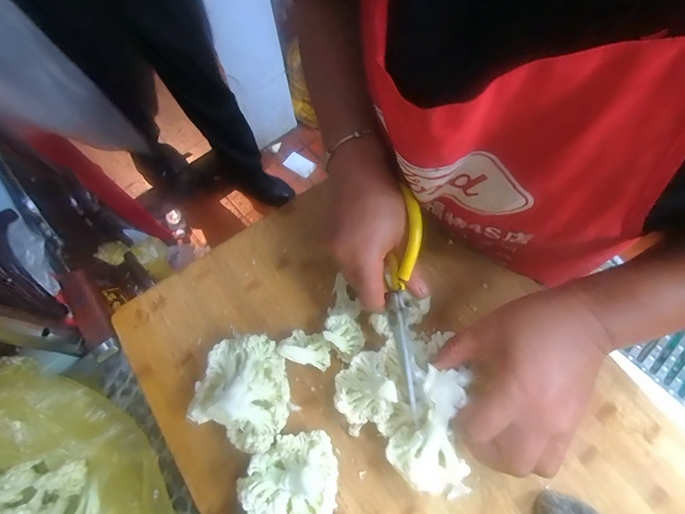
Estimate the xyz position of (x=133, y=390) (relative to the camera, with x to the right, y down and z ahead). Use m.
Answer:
(-0.218, 0.140, 0.358)

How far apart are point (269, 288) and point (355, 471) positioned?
0.198 metres

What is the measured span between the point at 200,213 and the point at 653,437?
4.508 ft

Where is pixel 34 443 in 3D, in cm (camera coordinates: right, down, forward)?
(-21.6, 13.1, 24.1)

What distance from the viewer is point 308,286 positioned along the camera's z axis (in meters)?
0.380

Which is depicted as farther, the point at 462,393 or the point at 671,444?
the point at 671,444

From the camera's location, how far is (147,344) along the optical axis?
14.20 inches

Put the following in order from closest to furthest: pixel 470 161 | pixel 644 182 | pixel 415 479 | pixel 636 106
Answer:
pixel 636 106
pixel 644 182
pixel 470 161
pixel 415 479

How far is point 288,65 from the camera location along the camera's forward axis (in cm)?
125.1

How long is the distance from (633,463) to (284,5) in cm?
135.1

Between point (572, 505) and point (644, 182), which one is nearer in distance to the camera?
point (644, 182)

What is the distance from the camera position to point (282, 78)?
4.302ft

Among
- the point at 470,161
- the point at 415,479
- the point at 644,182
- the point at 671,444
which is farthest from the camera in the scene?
the point at 671,444

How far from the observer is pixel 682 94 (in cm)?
15.0

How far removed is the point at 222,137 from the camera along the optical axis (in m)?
1.237

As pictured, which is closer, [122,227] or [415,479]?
[415,479]

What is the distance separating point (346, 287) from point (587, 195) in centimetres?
22.8

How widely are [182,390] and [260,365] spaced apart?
0.337 ft

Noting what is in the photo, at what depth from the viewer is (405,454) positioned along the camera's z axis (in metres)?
0.277

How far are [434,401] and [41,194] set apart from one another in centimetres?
80.2

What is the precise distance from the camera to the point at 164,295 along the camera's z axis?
1.259ft

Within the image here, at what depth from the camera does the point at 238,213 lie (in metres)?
1.362

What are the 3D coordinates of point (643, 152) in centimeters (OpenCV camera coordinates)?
(15.4, -5.4, 17.5)
